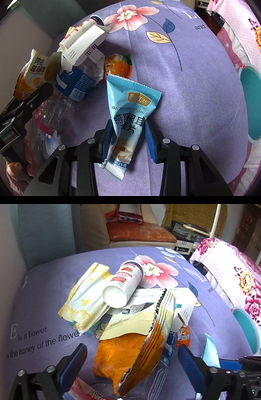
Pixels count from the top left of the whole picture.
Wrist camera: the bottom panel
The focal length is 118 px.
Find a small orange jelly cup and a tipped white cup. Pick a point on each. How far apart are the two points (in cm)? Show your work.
Small orange jelly cup: at (183, 336), depth ~ 18.8 cm
Tipped white cup: at (124, 284), depth ~ 17.5 cm
Offset across the image ~ 13.2 cm
Depth offset = 18.8 - 17.5 = 1.3 cm
Total distance = sqrt(offset across the image**2 + depth offset**2) = sqrt(13.2**2 + 1.3**2) = 13.3 cm
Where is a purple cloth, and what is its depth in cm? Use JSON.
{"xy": [45, 296], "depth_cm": 22.9}
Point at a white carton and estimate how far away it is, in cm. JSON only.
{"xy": [181, 303], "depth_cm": 14.3}
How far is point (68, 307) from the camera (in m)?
0.173
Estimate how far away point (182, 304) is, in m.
0.143
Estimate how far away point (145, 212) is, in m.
0.960
